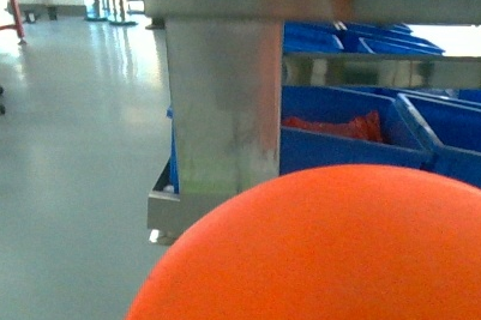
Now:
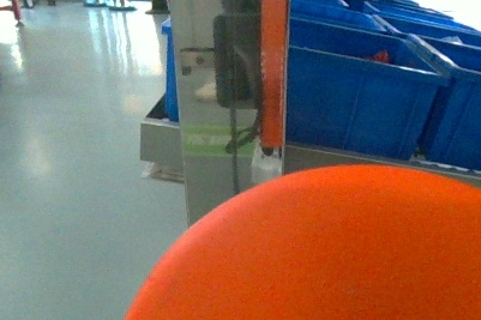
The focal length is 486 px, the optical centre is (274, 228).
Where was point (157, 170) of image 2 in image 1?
[162, 235]
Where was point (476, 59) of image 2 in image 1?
[461, 116]
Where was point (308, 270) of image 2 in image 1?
moved
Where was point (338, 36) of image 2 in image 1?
[331, 97]
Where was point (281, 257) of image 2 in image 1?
moved
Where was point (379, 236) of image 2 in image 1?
moved
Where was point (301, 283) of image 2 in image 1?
moved
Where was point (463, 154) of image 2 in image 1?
hidden
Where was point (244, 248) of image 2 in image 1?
moved
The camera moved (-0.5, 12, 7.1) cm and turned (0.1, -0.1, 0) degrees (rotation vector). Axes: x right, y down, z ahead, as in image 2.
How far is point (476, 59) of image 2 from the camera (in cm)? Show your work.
Same point in image 1: (461, 116)
Lens distortion: small
Corrected for the turn = (461, 116) rotated by (-0.1, 0.1, 0) degrees = (462, 117)
Parallax in y = 117 - 59 = 58 px
Pixels from centre = 117 - 228 = -111 px
Depth = (focal length * move down - pixels from centre * move ahead) / parallax = (486 * 12 - (-111) * 7.1) / 58 = (5832 - (-788.1)) / 58 = 6620.1 / 58 = 114.1 cm
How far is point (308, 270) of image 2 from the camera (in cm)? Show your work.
Same point in image 1: it moved, so can't triangulate
Depth by eye: about 7.2 cm
